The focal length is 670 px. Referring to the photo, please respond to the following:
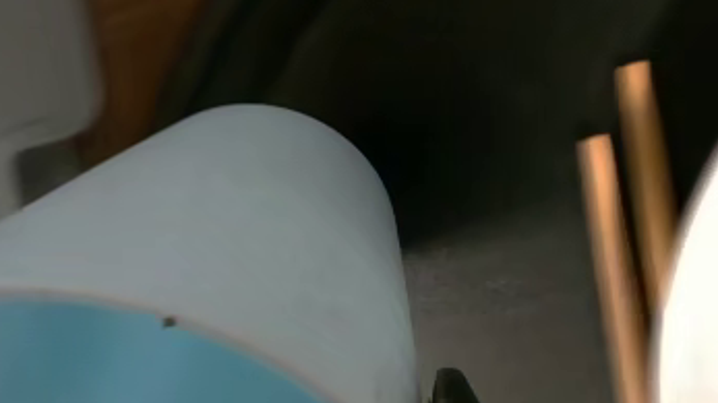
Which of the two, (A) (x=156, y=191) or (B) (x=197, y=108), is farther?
(B) (x=197, y=108)

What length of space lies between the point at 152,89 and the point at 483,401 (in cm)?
12.2

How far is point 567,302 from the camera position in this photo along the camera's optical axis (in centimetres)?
14.2

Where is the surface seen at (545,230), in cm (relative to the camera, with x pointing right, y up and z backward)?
(4.0, -0.6, -14.1)

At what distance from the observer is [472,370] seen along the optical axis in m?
0.158

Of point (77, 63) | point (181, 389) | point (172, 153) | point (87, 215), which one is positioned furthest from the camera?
point (77, 63)

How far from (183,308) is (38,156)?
5.72 inches

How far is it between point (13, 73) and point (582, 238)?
0.504 feet

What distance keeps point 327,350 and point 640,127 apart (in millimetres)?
81

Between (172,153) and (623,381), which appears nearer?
(172,153)

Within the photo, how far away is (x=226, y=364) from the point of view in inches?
5.25

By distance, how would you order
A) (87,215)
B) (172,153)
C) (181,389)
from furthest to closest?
(181,389)
(172,153)
(87,215)

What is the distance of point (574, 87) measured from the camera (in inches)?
5.13

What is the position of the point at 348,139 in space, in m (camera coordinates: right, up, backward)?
(-0.002, 0.015, -0.160)

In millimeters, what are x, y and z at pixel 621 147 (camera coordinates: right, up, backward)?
(52, 11, -129)

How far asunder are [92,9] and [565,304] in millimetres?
155

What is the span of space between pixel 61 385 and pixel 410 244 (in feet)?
0.253

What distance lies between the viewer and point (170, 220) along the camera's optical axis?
8.4 cm

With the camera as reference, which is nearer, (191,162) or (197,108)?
(191,162)

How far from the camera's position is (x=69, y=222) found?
0.081 metres

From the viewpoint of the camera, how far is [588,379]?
144 millimetres

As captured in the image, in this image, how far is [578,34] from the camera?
12.7 centimetres

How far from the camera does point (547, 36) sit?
130 mm
